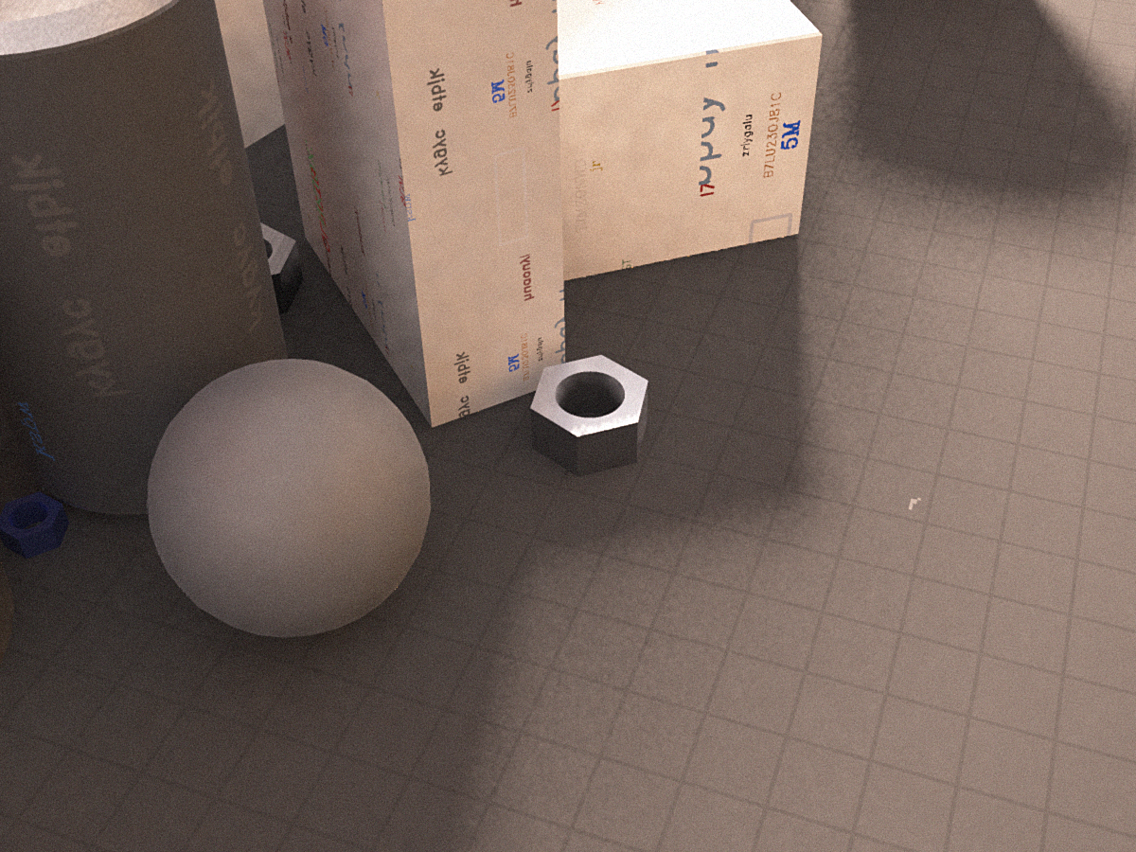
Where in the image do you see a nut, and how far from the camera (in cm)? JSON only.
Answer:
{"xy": [589, 395], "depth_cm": 33.3}

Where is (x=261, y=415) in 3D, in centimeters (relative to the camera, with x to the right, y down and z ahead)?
(-5.8, -0.2, 25.5)

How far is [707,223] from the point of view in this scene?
0.378 m

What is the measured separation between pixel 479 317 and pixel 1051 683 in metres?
0.149

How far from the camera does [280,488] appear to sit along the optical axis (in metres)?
0.250

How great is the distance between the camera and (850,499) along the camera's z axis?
314 millimetres

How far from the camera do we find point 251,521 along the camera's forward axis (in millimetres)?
250

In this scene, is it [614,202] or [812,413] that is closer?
[812,413]

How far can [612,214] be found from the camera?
14.41 inches

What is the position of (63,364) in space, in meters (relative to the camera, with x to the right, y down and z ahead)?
(-0.104, -0.013, 0.278)

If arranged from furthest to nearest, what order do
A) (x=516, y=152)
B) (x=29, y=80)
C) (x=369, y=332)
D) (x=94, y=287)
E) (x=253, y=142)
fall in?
(x=253, y=142) → (x=369, y=332) → (x=516, y=152) → (x=94, y=287) → (x=29, y=80)

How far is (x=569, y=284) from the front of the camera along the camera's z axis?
14.81 inches

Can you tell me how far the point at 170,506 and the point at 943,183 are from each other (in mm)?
259

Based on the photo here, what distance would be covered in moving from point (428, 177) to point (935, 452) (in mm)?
137

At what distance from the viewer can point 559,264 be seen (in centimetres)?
32.0

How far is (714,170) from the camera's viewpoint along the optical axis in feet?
1.203

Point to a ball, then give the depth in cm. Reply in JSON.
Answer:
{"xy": [289, 498], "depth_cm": 25.0}

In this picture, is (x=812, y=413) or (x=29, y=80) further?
(x=812, y=413)
